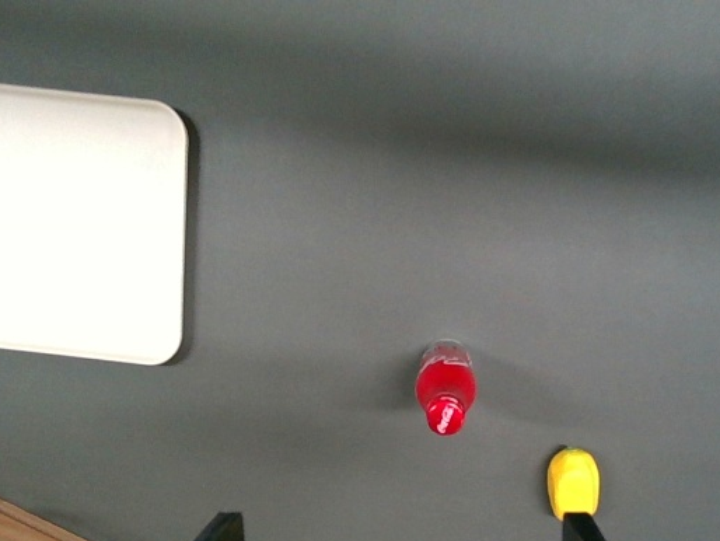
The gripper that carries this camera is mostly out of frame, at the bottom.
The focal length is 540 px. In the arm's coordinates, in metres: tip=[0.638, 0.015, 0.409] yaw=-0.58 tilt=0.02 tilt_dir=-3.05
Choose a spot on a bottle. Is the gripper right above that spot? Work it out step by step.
Bottle: pixel (444, 386)
Spot straight below the gripper: (431, 331)
Offset right in the picture ≈ 0.013 m
Offset up in the picture ≈ -0.022 m
Picture right, in the arm's axes = (cos(yaw), sin(yaw)) = (cos(-0.58), sin(-0.58)) = (0.836, -0.548)
Picture up, in the arm's axes = (-sin(yaw), cos(yaw)) = (0.548, 0.836)
Move = offset right × picture right + offset up × picture up = 0.013 × (0.836, -0.548) + (-0.022) × (0.548, 0.836) = (-0.001, -0.026) m
Target = tip + move = (0.638, 0.015) + (-0.001, -0.026) = (0.637, -0.011) m
Length of the move = √((-0.001)² + (-0.026)²) = 0.026 m
Lined up (within 0.02 m)? 0.026 ≥ 0.02, so no
